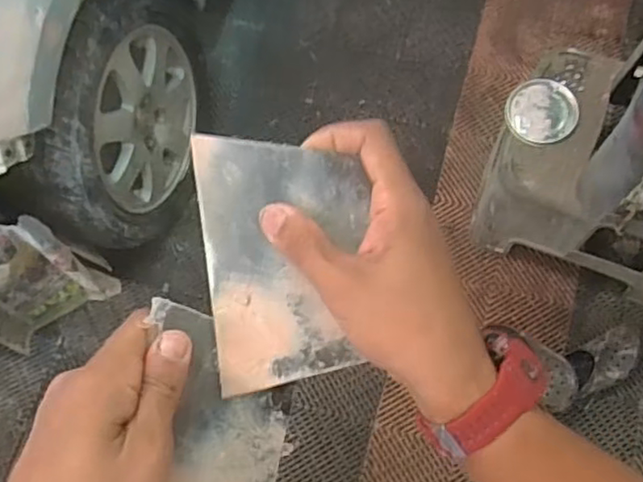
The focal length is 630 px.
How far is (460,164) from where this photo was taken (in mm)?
1622

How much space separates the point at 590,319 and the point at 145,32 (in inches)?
47.53

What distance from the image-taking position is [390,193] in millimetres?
326

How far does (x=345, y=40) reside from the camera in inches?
71.34

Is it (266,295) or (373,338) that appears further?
(266,295)

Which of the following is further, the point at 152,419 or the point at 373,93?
the point at 373,93

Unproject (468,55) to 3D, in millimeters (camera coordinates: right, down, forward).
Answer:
(415, -512, 1770)

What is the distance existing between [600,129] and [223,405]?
3.833 ft

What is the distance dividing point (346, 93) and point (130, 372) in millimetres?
1501

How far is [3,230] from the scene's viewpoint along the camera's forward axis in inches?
49.59

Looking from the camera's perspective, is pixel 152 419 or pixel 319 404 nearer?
pixel 152 419

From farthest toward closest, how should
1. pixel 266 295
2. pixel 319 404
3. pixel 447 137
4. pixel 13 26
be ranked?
1. pixel 447 137
2. pixel 319 404
3. pixel 13 26
4. pixel 266 295

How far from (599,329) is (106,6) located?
124.9 centimetres

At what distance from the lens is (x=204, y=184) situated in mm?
356

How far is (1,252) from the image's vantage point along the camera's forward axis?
4.295ft

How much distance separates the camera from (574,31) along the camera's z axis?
174.5cm

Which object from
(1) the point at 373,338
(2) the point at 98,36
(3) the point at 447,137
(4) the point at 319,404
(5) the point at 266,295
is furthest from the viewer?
(3) the point at 447,137

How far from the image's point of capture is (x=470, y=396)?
306mm

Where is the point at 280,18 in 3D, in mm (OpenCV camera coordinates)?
(-103, -609, 1852)

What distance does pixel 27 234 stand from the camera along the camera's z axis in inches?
49.38

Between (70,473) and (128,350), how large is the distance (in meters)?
0.064

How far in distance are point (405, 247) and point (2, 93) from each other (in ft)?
3.165

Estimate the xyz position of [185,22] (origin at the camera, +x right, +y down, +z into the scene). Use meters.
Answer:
(-0.312, -0.508, 1.607)
